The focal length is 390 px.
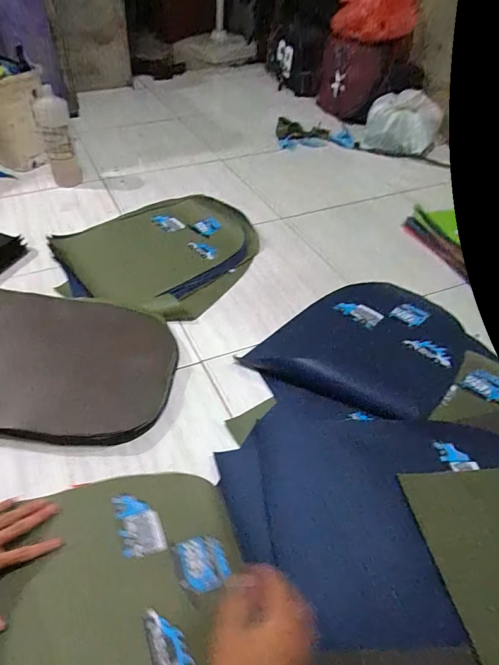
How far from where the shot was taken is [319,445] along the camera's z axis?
0.619m

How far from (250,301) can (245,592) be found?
0.564m

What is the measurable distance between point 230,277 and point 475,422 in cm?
52.7

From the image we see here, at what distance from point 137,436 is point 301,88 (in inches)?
67.27

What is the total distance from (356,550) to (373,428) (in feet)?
0.633

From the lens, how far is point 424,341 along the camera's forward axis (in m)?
0.801

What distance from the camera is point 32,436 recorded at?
54.1 centimetres

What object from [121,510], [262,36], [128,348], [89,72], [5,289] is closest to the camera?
[121,510]

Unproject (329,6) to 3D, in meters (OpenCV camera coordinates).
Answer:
(0.278, -1.203, 1.720)

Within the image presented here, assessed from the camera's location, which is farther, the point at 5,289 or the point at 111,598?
the point at 5,289

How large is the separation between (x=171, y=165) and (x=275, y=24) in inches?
46.81

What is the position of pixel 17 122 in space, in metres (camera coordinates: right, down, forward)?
(-0.632, -0.559, 1.067)

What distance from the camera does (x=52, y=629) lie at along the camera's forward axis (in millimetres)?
401

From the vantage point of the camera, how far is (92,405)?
22.27 inches

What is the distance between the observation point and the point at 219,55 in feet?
7.125

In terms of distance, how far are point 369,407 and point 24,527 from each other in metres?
0.545

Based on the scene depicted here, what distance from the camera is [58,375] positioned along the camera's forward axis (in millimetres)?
605

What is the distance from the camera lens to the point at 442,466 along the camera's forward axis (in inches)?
24.02

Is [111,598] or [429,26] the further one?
[429,26]

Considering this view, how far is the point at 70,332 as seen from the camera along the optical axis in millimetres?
685

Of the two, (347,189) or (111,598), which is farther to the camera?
(347,189)

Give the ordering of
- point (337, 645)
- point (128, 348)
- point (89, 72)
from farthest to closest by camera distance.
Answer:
point (89, 72)
point (128, 348)
point (337, 645)

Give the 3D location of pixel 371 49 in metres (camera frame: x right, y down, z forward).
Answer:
(0.388, -0.922, 1.526)
